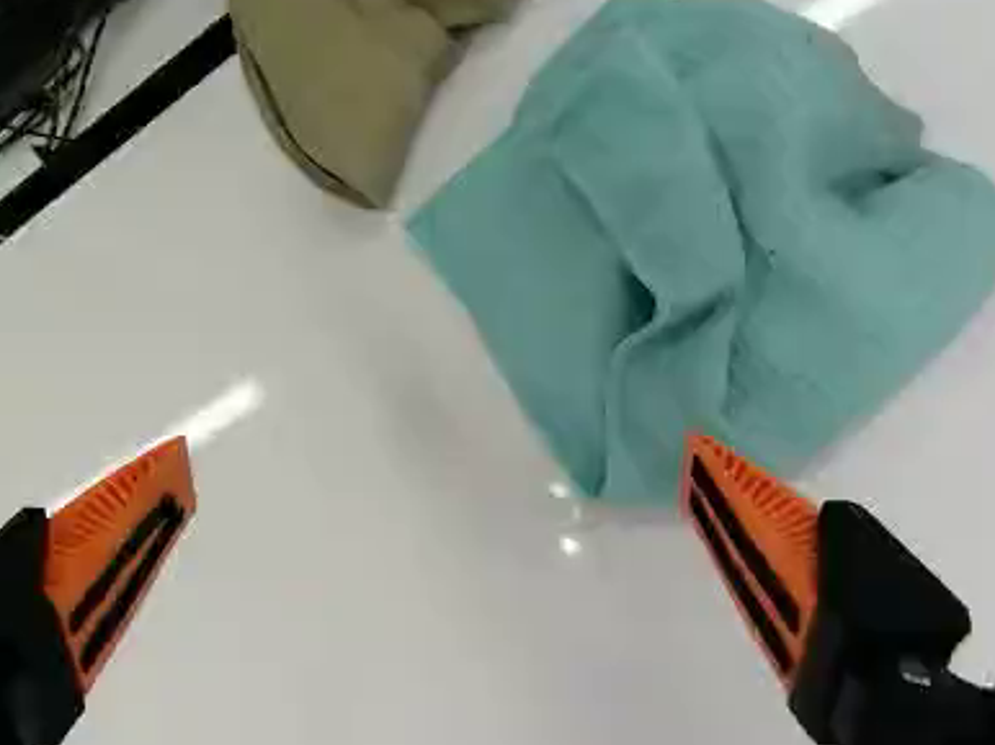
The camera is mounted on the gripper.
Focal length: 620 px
> Check whether the width of the teal towel is under 50 centimetres.
yes
> Need depth of the white table from the camera. A rough figure will do.
Estimated at 31 centimetres.
> need distance the white table to the tan cap
A rough figure will do.
I get 40 centimetres.
